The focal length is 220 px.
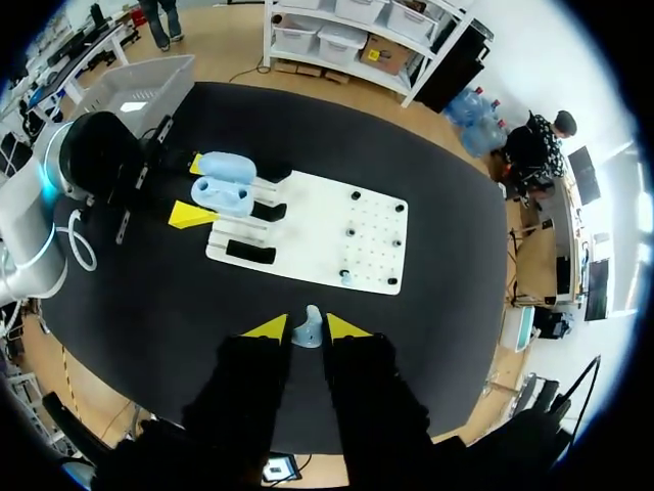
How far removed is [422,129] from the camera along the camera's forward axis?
1380mm

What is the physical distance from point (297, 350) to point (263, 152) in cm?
31.1

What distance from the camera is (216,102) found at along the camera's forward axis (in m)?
0.332

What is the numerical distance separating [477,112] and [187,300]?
7.156ft

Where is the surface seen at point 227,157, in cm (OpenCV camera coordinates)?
(-6.4, -6.0, 14.2)

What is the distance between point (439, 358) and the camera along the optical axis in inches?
12.41

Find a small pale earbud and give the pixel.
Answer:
[308,333]

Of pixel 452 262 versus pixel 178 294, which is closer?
pixel 178 294

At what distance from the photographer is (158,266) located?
0.265 m

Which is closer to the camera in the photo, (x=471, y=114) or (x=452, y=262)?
(x=452, y=262)

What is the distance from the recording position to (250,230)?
0.294 meters

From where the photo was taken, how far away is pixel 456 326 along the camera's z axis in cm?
33.2

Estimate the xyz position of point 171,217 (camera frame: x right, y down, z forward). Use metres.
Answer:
(-0.113, -0.017, 0.143)

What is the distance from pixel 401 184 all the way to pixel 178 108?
0.467 m

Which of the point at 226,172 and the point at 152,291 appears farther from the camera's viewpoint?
the point at 152,291

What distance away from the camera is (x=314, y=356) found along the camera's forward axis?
0.285 metres

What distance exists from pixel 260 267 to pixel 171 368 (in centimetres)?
22.9

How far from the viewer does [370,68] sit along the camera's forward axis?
4.021ft
